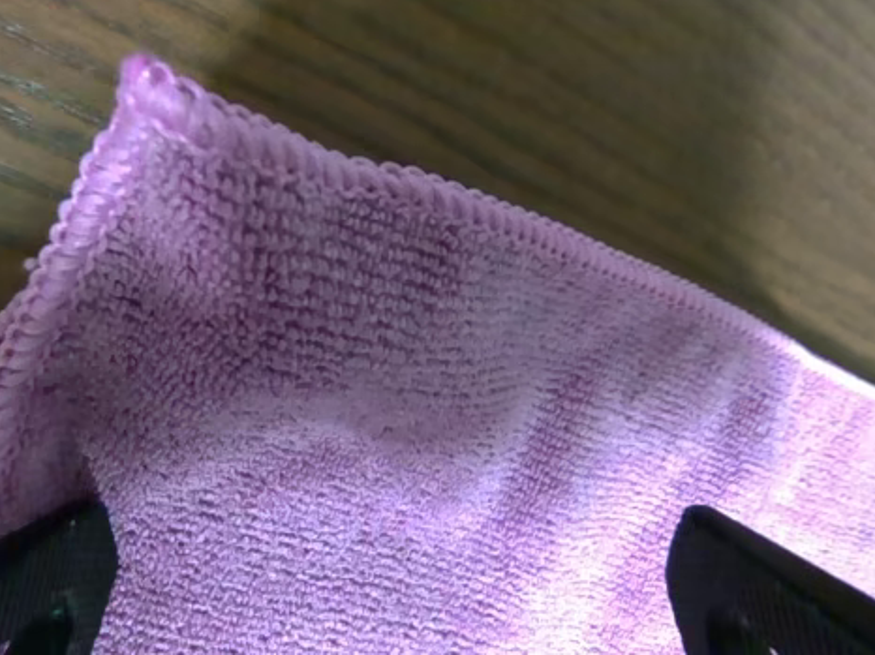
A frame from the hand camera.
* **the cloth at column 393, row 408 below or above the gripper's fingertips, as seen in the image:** above
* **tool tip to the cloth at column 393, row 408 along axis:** 2 centimeters
